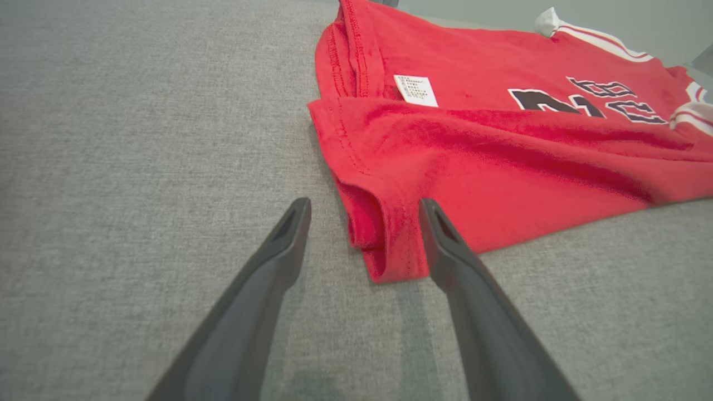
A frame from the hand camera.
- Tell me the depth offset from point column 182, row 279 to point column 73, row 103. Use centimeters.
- 4.0 cm
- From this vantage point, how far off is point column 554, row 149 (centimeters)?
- 15.9 cm
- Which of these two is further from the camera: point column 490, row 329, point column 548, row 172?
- Point column 548, row 172
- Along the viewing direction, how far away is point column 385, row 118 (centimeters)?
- 15.8 cm
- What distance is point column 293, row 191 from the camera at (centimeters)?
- 13.7 cm
